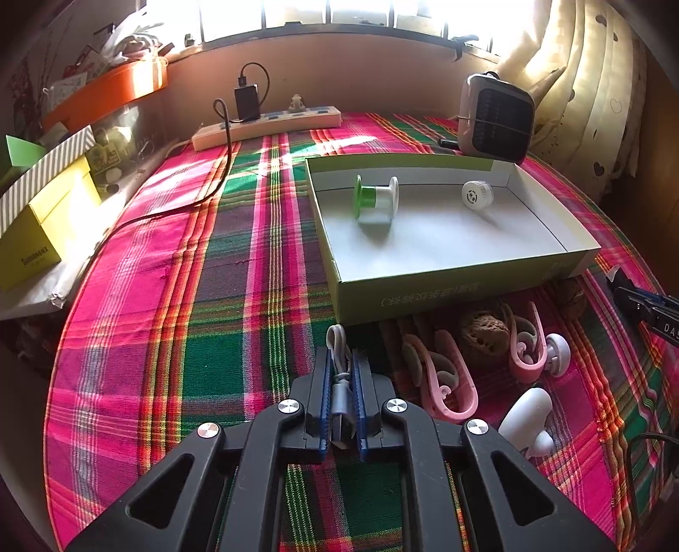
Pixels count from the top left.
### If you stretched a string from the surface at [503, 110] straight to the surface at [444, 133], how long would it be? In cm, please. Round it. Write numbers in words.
seventeen centimetres

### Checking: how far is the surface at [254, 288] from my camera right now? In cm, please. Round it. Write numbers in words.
sixteen centimetres

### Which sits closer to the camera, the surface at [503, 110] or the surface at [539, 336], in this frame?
the surface at [539, 336]

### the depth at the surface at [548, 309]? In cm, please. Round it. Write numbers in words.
fifteen centimetres

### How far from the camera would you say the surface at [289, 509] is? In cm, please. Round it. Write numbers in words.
eight centimetres

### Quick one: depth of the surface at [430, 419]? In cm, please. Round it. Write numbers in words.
seven centimetres

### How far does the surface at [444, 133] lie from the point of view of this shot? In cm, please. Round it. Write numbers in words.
forty centimetres

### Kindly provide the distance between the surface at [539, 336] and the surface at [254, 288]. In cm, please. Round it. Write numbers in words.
seventeen centimetres

